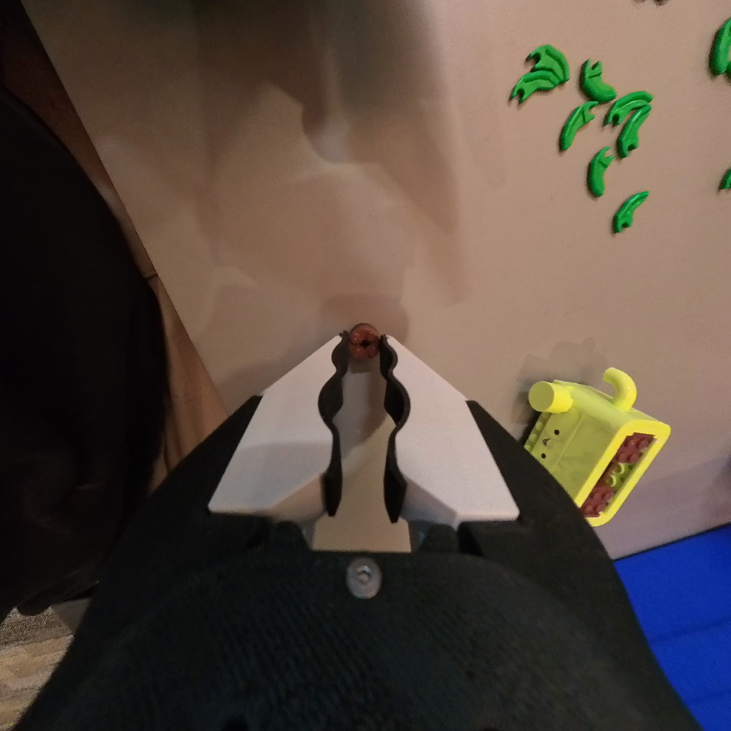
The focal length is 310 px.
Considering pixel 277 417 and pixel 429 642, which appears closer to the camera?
pixel 429 642

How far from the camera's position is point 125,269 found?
0.15 metres

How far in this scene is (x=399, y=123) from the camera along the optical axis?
132 mm

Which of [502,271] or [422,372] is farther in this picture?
[502,271]

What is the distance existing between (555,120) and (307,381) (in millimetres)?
155

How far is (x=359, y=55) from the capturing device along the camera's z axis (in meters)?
0.12

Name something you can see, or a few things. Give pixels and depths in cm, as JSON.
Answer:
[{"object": "lime-yellow lego pot", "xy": [597, 447], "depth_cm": 14.4}, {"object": "tabletop", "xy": [277, 158], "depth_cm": 13.5}]

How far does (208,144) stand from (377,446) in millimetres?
173

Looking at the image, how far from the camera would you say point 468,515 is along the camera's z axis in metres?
0.06

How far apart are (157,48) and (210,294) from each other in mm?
95

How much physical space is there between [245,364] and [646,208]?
215mm

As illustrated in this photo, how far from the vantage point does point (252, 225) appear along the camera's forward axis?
14.4cm

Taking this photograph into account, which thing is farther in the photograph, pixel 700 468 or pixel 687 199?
pixel 700 468

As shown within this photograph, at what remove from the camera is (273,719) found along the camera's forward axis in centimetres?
3.7

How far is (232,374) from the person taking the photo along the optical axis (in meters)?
0.17

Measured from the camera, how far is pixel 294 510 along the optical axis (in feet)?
0.22

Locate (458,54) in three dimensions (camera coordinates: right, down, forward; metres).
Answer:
(0.038, -0.126, 0.125)

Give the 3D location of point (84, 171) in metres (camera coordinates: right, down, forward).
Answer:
(-0.126, -0.087, 0.138)
